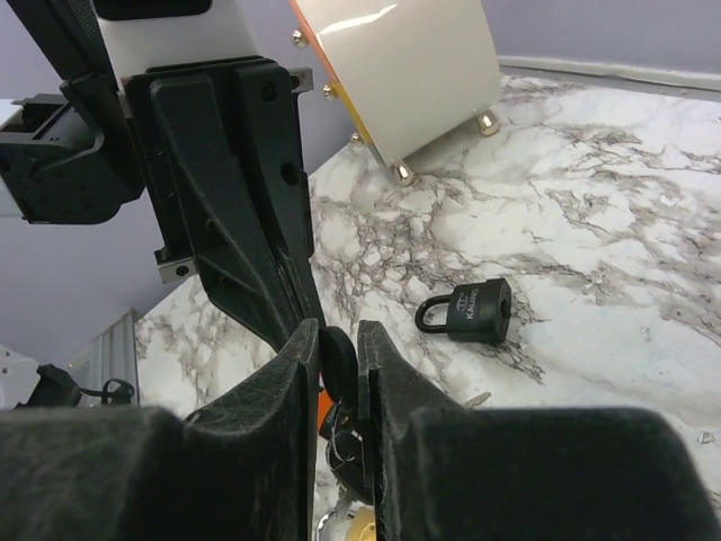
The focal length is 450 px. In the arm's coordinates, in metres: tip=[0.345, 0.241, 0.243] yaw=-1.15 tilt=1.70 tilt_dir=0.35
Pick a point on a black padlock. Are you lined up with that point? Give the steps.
Black padlock: at (479, 307)
Going straight down, the gripper lands at: (513, 528)
Error right in the picture ≈ 0.022 m, after correcting for the viewing angle (in raw pixels, the point is left of the landing spot)
Error up in the picture ≈ 0.160 m
Picture right, in the arm's axes = (cos(yaw), sin(yaw)) = (cos(-1.15), sin(-1.15)) = (0.408, -0.913)
Picture up, in the arm's axes = (-sin(yaw), cos(yaw)) = (0.913, 0.408)
Move = error right × picture right + error up × picture up = 0.022 × (0.408, -0.913) + 0.160 × (0.913, 0.408) = (0.155, 0.045) m
Target = tip + move = (0.345, 0.241) + (0.155, 0.045) = (0.500, 0.286) m
Distance to move = √(0.155² + 0.045²) = 0.161 m
Lined up (within 0.02 m)? 0.161 ≥ 0.02, so no
